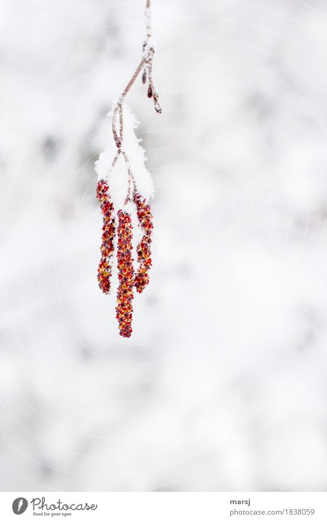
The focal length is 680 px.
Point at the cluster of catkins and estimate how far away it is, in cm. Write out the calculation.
Position in the image: (124, 253)
Edge pixels: (104, 181), (127, 336)
Apparent size = √((127 − 104)² + (336 − 181)²) = 157 px
Real size ≈ 7.0 cm
Depth = focal length × real size / apparent size = 680 × 7.0 / 157 = 30.3 cm
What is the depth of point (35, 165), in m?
0.351
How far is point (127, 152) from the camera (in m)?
0.324
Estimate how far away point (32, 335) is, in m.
0.372
